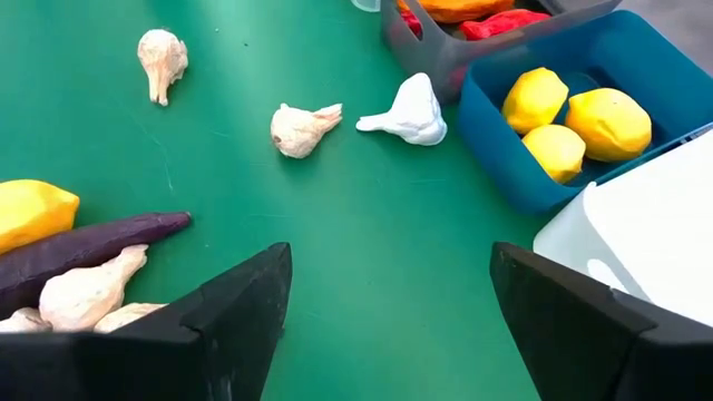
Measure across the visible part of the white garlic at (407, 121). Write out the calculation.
Physical size ≈ 4.8 cm
Edge pixels: (392, 102), (427, 145)
Apparent size = sqrt((427 - 392)^2 + (145 - 102)^2) = 55 px
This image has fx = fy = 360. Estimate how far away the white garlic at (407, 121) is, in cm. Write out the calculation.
Distance = focal length * physical size / apparent size = 360 * 4.8 / 55 = 31.4 cm
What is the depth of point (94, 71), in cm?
34.8
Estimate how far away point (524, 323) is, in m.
0.090
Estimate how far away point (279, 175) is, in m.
0.309
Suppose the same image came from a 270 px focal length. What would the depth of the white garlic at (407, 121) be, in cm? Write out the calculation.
Distance = focal length * physical size / apparent size = 270 * 4.8 / 55 = 23.6 cm
